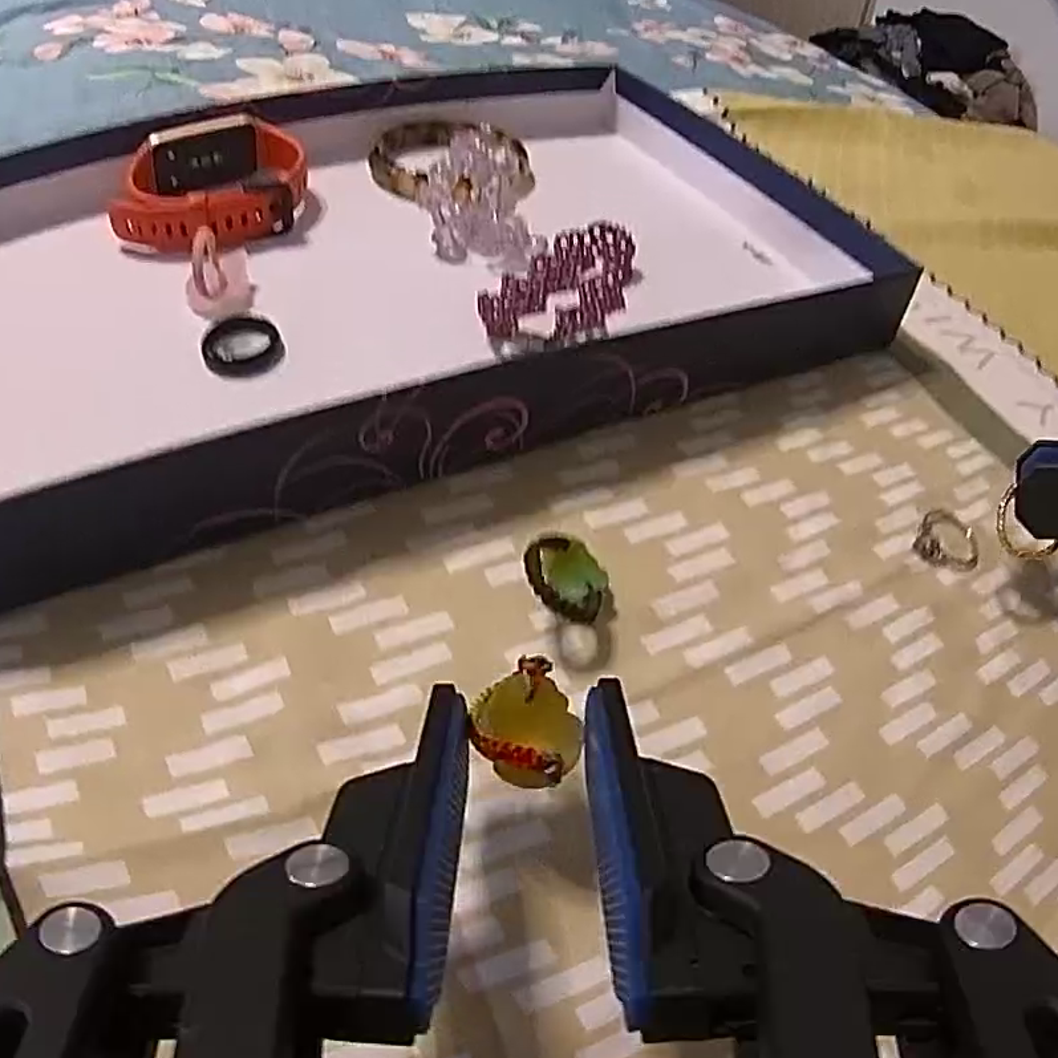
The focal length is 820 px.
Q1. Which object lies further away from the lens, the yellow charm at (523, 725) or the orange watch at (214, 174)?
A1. the orange watch

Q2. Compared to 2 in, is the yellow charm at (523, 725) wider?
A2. no

